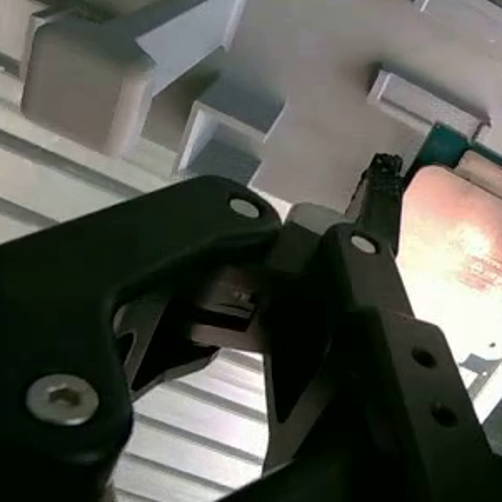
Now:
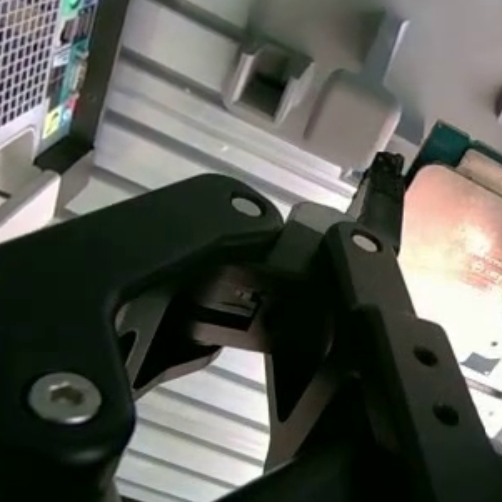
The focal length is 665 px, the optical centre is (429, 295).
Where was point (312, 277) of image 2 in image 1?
on the gripper
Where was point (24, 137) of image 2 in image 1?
out of view
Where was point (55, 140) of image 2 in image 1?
out of view
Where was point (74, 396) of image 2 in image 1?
on the gripper
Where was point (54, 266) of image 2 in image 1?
on the gripper
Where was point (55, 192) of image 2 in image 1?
out of view
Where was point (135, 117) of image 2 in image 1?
out of view
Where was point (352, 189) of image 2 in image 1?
hidden
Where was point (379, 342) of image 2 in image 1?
on the gripper
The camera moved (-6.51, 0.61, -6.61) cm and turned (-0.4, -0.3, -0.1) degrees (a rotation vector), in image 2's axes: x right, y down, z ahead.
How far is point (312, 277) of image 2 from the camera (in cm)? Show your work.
Same point in image 1: it moves with the camera, so can't triangulate
Depth by eye ≈ 10.5 cm
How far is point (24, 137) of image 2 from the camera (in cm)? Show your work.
Same point in image 1: out of view, so can't triangulate
Depth by eye ≈ 32.4 cm
